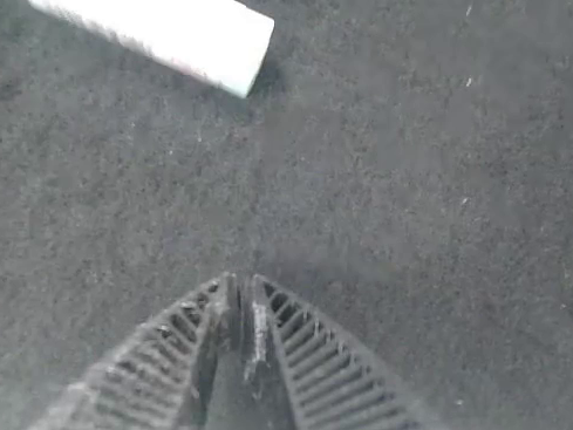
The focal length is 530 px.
(1) What is the distance between the camera and pixel (504, 299) in cm?
Solution: The picture puts pixel (504, 299) at a depth of 14.8 cm.
(2) Quick one: depth of pixel (27, 152) in cm?
Solution: In this image, the depth of pixel (27, 152) is roughly 14.3 cm.
(3) Quick check: how far is pixel (504, 299) from pixel (461, 15) in cm?
Solution: Straight-line distance, pixel (504, 299) to pixel (461, 15): 8.7 cm.
(4) How much more remote from the camera is pixel (461, 15) than pixel (60, 336) in cm?
Solution: The range offset of pixel (461, 15) beyond pixel (60, 336) is 2.9 cm.
(5) Estimate the camera's range to pixel (496, 166). In cm, please.
Solution: The distance from the camera to pixel (496, 166) is 15.5 cm.
(6) Camera-to-pixel (341, 125) range in cm?
Solution: The estimated depth of pixel (341, 125) from the camera is 15.3 cm.
(7) Pixel (377, 286) — depth in cm?
Solution: The z-distance from the camera to pixel (377, 286) is 14.6 cm.
(8) I'm wondering how far pixel (496, 166) is from pixel (341, 125). In cm, please.
Solution: The distance from pixel (341, 125) to pixel (496, 166) is 4.7 cm.
